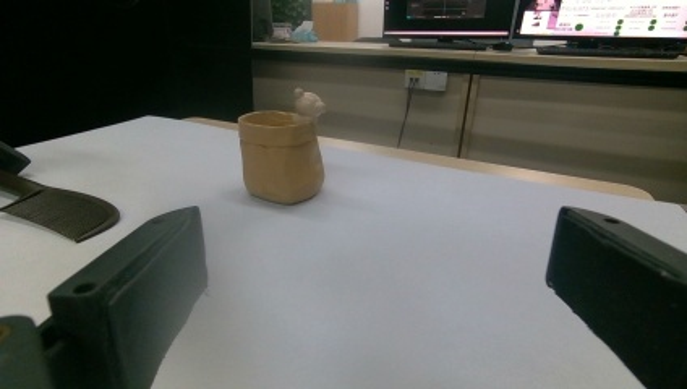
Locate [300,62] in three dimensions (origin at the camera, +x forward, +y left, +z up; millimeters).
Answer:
(1636, 194, 620)

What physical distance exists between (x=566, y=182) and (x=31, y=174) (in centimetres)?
66.5

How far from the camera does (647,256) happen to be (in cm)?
6.5

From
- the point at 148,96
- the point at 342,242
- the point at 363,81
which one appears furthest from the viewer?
the point at 363,81

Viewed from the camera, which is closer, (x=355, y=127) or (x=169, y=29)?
(x=169, y=29)

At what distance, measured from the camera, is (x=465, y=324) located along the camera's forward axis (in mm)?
210

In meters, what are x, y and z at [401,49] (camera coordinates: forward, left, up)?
(1.399, -0.234, 0.582)

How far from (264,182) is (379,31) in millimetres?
2390

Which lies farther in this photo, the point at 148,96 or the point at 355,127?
the point at 355,127

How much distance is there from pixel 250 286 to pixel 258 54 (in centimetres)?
167.9

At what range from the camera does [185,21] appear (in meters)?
1.109

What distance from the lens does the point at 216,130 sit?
58.4 centimetres

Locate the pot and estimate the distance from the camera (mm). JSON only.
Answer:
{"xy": [281, 156], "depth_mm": 328}

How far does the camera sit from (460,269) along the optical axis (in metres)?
0.257

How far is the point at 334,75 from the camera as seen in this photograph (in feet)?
5.207

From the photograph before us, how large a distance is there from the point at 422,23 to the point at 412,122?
53.5 cm

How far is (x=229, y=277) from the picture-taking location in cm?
24.8

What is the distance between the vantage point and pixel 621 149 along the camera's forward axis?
1.249 metres
